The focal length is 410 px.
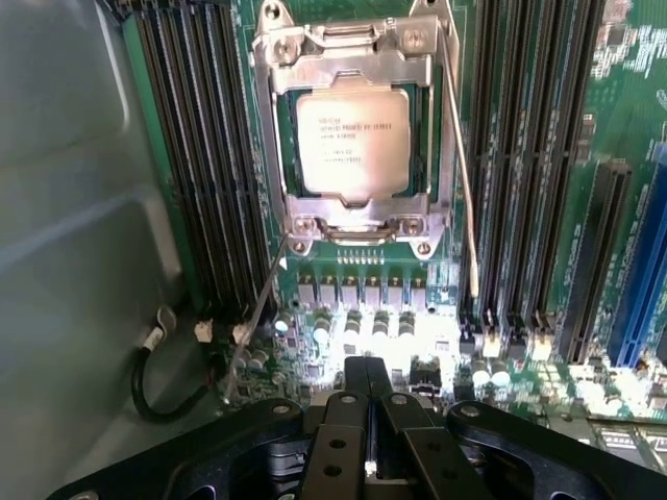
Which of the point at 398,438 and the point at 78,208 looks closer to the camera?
the point at 398,438

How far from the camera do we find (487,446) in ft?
0.31

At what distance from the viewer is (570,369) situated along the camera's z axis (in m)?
0.20

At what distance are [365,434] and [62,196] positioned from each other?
0.13 m

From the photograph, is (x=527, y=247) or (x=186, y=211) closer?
(x=527, y=247)

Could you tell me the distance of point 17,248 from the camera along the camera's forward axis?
0.412ft

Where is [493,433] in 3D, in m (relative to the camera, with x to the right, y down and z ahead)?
(0.037, 0.041, 0.093)

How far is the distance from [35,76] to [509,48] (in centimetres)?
15.7

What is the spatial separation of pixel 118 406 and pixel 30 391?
0.05 metres

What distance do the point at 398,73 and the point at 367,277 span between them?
0.294 feet

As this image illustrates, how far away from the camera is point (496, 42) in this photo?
0.459 feet

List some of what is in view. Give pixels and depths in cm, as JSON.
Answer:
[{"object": "cpu", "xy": [354, 142], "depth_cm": 15.9}]

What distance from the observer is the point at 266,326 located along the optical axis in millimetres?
202

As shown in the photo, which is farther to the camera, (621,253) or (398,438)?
(621,253)

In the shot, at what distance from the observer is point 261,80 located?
0.16 m

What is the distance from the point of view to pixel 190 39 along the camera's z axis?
156 mm

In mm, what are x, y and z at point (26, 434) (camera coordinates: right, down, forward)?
(-100, 59, 132)

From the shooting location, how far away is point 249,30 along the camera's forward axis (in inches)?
6.08
